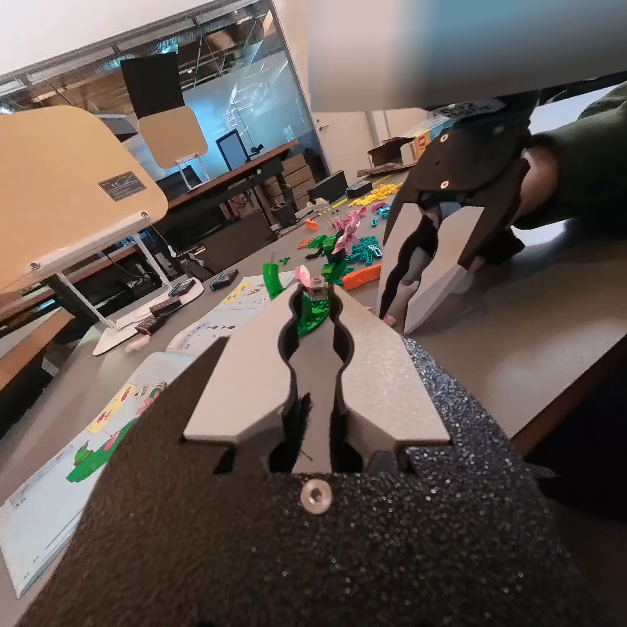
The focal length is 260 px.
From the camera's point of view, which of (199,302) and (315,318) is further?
(199,302)

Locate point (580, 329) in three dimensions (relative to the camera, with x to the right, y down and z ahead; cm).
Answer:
(16.4, 1.0, 16.2)

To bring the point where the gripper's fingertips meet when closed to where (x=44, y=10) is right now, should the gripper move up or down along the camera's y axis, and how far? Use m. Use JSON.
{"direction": "up", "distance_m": 2.836}

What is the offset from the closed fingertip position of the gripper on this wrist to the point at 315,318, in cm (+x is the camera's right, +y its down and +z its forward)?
(0.2, 2.1, 12.7)

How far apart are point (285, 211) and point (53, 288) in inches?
23.12

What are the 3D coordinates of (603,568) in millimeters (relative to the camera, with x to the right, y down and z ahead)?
(162, 143, 147)

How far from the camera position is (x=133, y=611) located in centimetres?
3.8

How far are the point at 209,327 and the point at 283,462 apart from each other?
0.248 m

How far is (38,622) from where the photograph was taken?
0.128ft

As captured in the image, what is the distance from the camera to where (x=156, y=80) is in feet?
4.175

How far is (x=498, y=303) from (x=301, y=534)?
22.1 cm

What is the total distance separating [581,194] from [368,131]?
5000 millimetres

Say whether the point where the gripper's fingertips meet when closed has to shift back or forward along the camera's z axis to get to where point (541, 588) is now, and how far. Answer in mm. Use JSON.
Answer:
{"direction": "back", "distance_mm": 112}

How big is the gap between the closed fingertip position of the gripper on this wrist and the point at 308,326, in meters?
0.127

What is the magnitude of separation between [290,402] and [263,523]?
0.029m

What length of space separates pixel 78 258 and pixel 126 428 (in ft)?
1.150

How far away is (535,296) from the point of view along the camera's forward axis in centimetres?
19.7

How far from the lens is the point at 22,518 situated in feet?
0.721

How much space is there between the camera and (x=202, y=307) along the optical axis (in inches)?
18.29

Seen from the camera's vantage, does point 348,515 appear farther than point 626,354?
No

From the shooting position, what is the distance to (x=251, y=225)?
708 mm

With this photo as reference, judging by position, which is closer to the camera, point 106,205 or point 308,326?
point 308,326

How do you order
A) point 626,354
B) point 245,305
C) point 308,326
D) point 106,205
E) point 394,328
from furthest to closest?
1. point 106,205
2. point 245,305
3. point 308,326
4. point 394,328
5. point 626,354

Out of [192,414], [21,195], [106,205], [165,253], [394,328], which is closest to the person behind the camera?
[192,414]

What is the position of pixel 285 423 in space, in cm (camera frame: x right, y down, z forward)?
(-0.8, 3.0, 7.1)

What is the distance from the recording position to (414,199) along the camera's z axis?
22.1 centimetres

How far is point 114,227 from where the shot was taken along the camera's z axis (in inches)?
18.71
